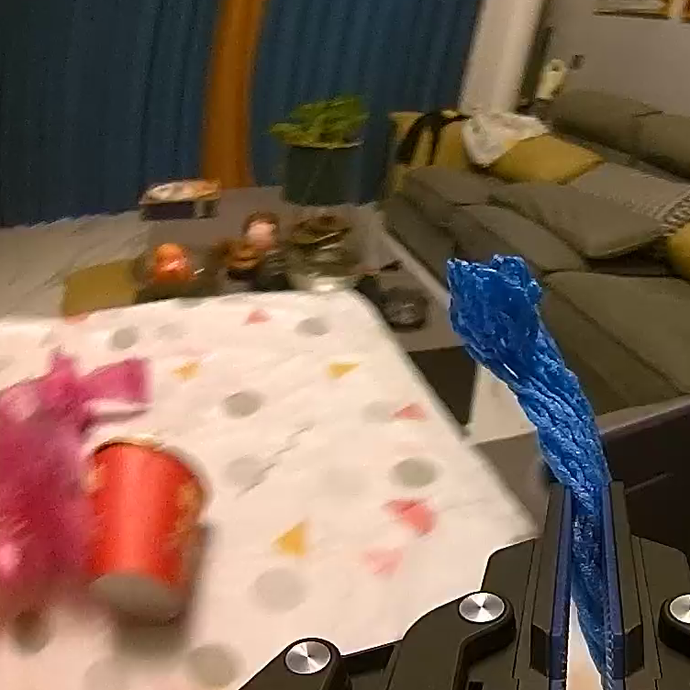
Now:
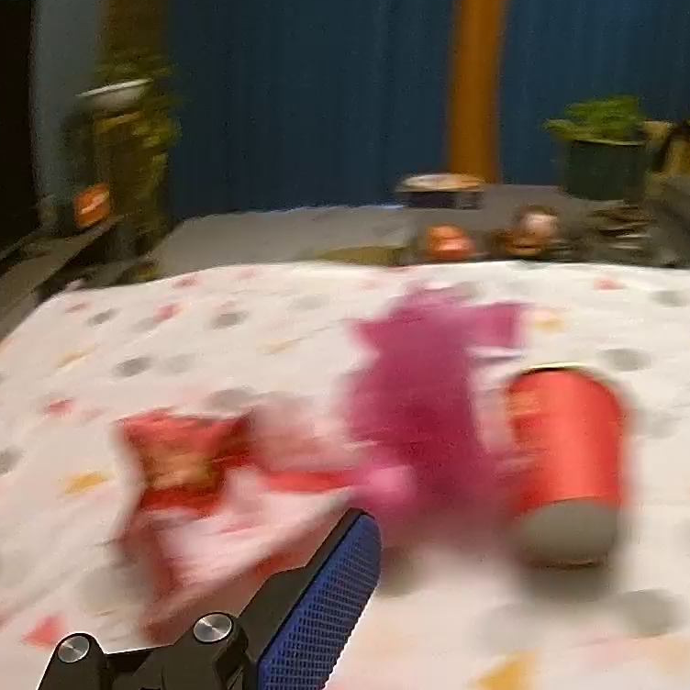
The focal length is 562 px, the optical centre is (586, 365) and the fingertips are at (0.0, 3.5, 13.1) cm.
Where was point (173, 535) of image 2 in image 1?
out of view
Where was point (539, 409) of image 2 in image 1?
[105, 483]
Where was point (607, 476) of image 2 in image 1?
[158, 545]
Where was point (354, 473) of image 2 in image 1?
out of view
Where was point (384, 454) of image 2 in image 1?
[3, 531]
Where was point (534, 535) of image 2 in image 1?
[111, 599]
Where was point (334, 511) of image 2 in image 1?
out of view
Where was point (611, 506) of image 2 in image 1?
[165, 571]
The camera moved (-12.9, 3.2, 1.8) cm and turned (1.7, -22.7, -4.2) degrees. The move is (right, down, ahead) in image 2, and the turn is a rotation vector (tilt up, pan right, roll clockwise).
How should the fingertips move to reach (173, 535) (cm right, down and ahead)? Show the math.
In image 1: out of view, so can't triangulate
Estimated depth: about 15.6 cm
Right of the camera: about -15.0 cm
Down from the camera: about 6.2 cm
Offset = (right, down, depth) - fingertips = (-15.0, 6.2, 15.6) - (0.0, 3.5, 13.1) = (-15.0, 2.7, 2.5) cm
Between the fingers? no
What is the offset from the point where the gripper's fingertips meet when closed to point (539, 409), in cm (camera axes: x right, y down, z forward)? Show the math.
In image 1: (105, 483)
Lens distortion: too large to triangulate
Estimated depth: about 25.6 cm
Right of the camera = (x - centre x) * depth / focal length = (539 - 586) * 25.6 / 562 = -2.1 cm
Down from the camera = (y - centre y) * depth / focal length = (409 - 365) * 25.6 / 562 = 2.0 cm
Offset = (right, down, depth) - fingertips = (-2.1, 2.0, 25.6) - (0.0, 3.5, 13.1) = (-2.1, -1.5, 12.5) cm
Between the fingers? no
